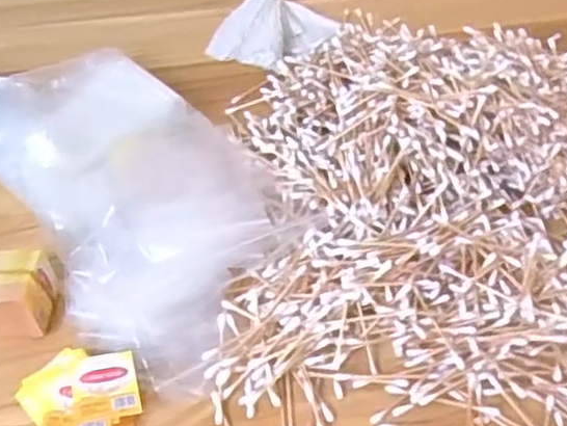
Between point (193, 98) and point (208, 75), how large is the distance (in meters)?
0.034

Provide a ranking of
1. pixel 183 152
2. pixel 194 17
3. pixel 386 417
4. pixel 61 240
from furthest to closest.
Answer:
pixel 194 17
pixel 183 152
pixel 61 240
pixel 386 417

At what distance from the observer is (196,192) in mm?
582

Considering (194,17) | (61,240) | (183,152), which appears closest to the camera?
(61,240)

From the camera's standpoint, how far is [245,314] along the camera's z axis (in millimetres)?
513

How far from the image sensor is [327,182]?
57.3 cm

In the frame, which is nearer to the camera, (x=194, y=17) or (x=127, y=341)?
(x=127, y=341)

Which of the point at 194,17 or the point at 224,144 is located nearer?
the point at 224,144

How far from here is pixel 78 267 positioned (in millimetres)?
515

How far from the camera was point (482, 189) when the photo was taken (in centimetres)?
57.4

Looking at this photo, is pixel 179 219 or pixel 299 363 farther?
pixel 179 219

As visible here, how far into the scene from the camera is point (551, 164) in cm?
57.9

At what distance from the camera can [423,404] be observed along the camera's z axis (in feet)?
1.556

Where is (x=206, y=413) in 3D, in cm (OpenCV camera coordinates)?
(-4.9, 12.6, 46.7)

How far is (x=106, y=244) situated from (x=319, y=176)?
17.3cm

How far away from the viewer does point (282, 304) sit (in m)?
0.506

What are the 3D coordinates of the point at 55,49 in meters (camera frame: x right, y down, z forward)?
(-0.230, -0.165, 0.735)

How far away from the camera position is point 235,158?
59.7 centimetres

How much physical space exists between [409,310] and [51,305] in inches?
9.62

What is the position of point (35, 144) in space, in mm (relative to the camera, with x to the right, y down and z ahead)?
(-187, -51, 553)

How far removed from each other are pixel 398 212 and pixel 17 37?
440 mm

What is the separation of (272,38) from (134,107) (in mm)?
167

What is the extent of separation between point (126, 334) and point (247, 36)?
0.342 m
